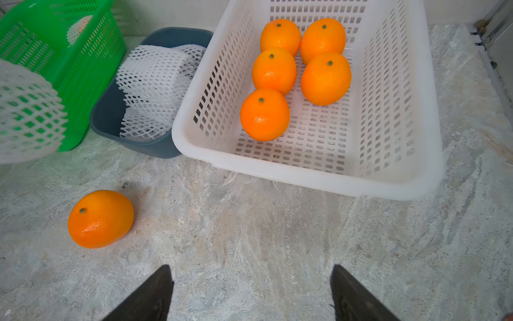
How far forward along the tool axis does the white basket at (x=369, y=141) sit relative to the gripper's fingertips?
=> 177 millimeters from the fingertips.
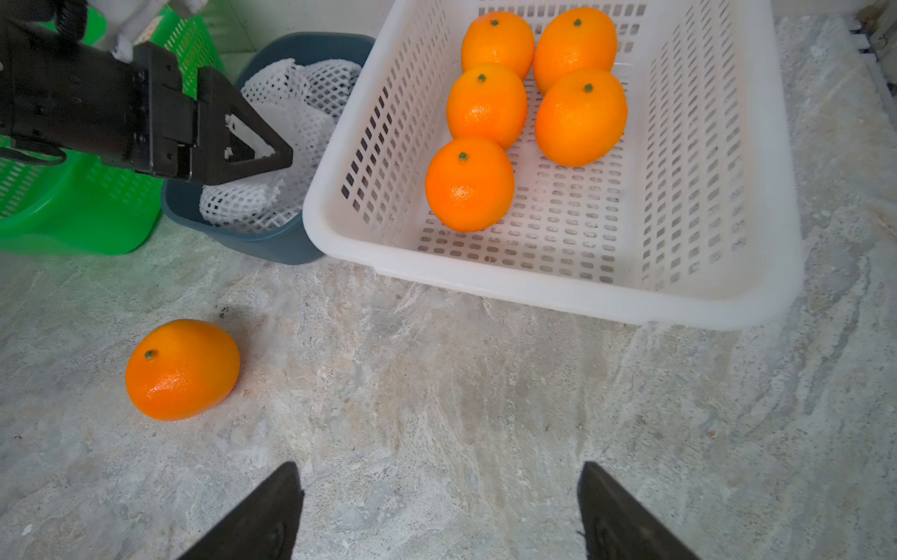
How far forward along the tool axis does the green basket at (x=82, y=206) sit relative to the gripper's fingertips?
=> 234 millimeters from the fingertips.
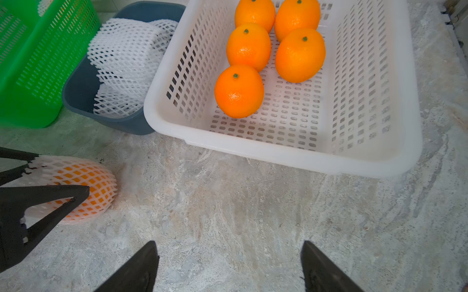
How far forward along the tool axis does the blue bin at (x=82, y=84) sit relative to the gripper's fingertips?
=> 243 millimeters from the fingertips.
